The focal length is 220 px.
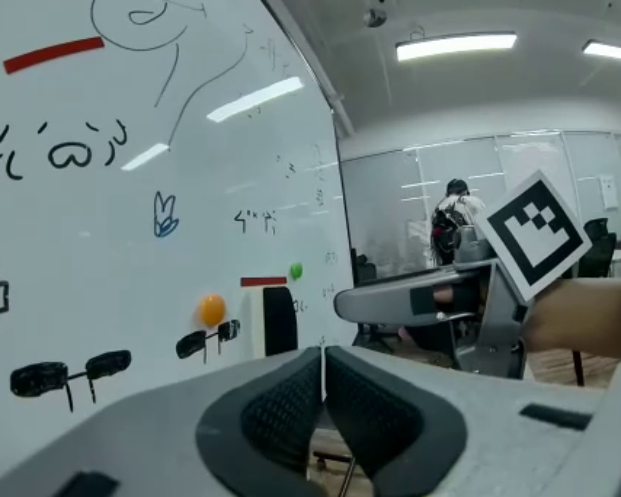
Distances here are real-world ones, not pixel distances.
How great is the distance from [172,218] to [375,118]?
327.2 cm

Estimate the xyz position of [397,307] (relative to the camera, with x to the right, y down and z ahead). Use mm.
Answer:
(63, 43, 151)

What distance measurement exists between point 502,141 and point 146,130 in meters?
3.586

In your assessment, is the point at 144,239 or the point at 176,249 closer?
the point at 144,239

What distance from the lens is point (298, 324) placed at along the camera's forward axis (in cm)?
36.1

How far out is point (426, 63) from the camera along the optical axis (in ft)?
6.862

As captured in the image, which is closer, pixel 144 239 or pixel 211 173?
pixel 144 239

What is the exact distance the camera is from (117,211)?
0.125 m

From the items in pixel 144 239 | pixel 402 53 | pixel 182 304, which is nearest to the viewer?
pixel 144 239

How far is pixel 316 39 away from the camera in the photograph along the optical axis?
1.778 metres

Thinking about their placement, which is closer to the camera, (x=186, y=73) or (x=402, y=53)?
(x=186, y=73)

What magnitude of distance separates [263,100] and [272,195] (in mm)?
166

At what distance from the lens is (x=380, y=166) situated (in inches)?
106.43

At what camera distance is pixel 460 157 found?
7.776ft

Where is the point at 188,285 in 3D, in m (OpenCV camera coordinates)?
(-0.107, 0.033, 0.179)

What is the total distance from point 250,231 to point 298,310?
170mm

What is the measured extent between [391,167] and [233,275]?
2.895 m

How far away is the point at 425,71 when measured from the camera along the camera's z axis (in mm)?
2295

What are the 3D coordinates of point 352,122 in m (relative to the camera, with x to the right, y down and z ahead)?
(0.586, -1.774, 2.796)

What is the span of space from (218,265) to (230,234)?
1.51 inches

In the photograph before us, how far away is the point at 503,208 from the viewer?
0.112 metres

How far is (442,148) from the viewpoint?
2444 millimetres

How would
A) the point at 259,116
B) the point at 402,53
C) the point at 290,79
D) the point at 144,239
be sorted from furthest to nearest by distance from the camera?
the point at 402,53 > the point at 290,79 > the point at 259,116 > the point at 144,239
